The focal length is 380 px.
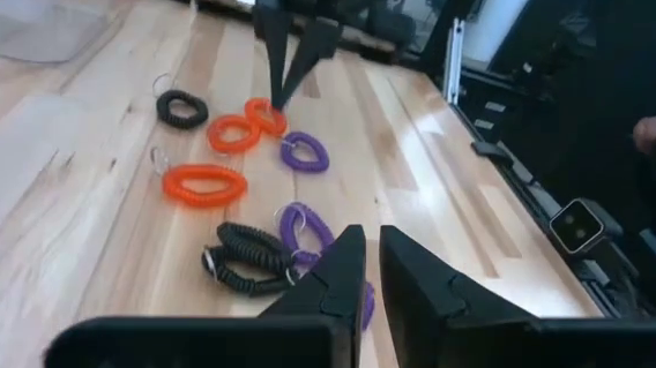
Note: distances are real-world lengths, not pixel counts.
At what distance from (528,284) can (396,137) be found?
21.6 centimetres

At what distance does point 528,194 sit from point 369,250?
0.266 metres

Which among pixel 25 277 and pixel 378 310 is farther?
pixel 378 310

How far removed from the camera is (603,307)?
12.95 inches

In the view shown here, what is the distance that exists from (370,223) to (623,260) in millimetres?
238

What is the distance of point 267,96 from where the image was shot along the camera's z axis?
0.430m

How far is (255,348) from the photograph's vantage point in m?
0.036

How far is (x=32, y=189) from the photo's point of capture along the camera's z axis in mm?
238

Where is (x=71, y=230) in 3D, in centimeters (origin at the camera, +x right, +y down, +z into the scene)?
(-15.2, 2.7, 22.6)

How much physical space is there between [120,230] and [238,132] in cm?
15.2

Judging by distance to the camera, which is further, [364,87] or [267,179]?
[364,87]

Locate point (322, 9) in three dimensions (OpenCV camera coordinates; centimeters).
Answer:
(-0.4, -13.9, 29.6)

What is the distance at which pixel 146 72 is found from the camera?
15.22 inches

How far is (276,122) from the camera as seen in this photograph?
38.3 centimetres

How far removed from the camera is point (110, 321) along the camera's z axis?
0.036 metres

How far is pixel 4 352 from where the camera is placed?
0.560ft

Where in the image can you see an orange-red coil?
(263, 114)

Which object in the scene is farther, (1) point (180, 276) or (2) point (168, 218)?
(2) point (168, 218)
